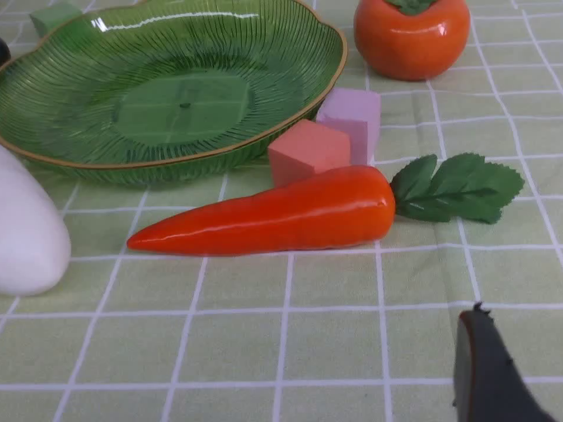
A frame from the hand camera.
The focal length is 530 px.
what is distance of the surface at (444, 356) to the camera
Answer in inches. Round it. 9 inches or so.
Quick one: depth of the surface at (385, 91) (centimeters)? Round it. I'd estimate 41 centimeters.
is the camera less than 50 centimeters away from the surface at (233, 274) yep
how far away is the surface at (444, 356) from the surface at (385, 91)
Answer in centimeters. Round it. Roughly 23 centimeters in a straight line.
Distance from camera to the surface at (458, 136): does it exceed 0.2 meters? yep
